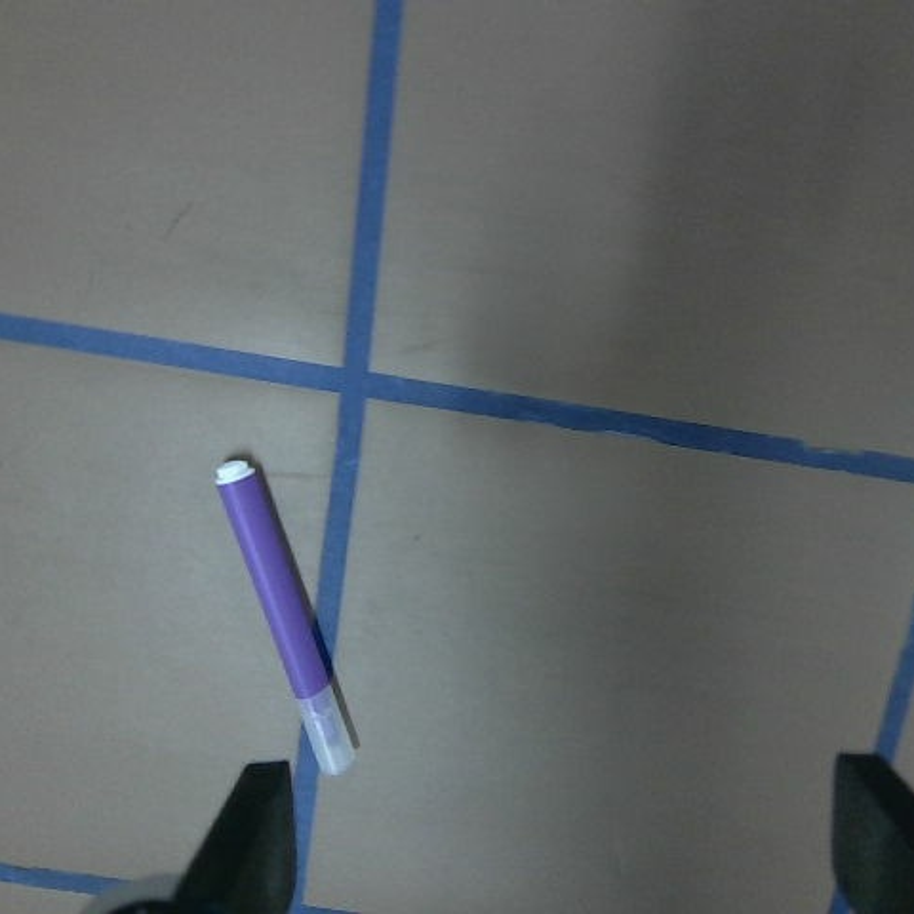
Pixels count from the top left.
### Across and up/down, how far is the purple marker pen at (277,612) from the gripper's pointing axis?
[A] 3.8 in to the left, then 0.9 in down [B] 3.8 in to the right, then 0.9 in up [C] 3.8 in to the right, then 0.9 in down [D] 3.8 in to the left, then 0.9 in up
A

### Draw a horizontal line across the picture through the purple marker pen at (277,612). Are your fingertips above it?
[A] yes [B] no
B

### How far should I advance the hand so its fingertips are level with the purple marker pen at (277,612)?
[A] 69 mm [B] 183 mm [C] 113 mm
B

